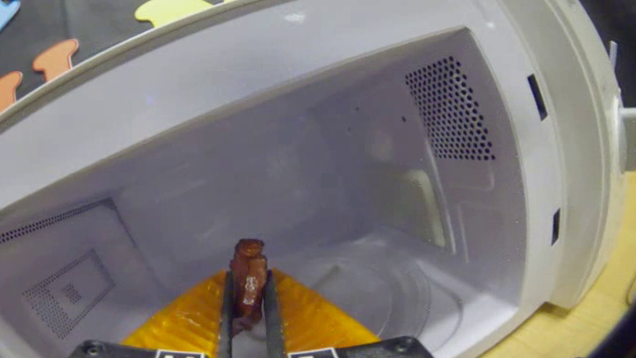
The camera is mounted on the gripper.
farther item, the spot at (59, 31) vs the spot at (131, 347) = the spot at (59, 31)
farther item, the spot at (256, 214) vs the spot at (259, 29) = the spot at (256, 214)
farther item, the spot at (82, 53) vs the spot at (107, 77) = the spot at (82, 53)
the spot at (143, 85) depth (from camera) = 6.0 cm
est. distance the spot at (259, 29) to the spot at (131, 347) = 10.8 cm
